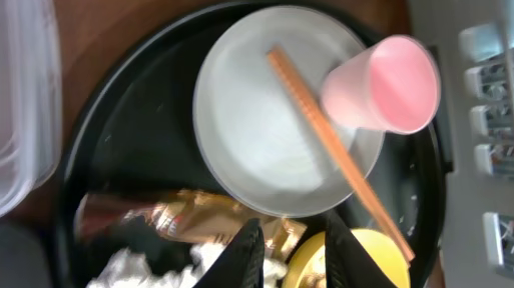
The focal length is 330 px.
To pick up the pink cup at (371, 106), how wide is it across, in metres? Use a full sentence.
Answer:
The breadth of the pink cup at (371, 106) is about 0.099 metres.
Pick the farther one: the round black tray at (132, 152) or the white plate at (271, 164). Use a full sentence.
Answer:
Of the round black tray at (132, 152) and the white plate at (271, 164), the one sitting further away is the white plate.
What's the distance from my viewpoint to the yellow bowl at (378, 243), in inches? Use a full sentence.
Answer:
The distance between the lens and the yellow bowl at (378, 243) is 11.6 inches.
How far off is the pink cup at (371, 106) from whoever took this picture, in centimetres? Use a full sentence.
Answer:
From where the picture was taken, the pink cup at (371, 106) is about 24.2 centimetres away.
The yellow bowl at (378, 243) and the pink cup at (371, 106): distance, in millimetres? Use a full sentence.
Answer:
The Euclidean distance from the yellow bowl at (378, 243) to the pink cup at (371, 106) measures 134 millimetres.
